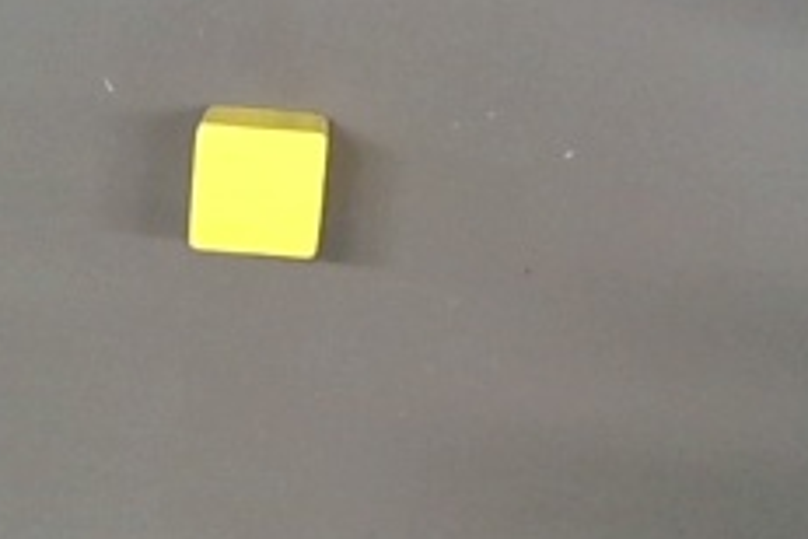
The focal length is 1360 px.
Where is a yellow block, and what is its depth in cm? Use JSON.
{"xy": [257, 159], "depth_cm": 51.6}
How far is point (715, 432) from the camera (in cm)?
59.0
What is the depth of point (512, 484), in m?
0.595
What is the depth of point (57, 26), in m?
0.555
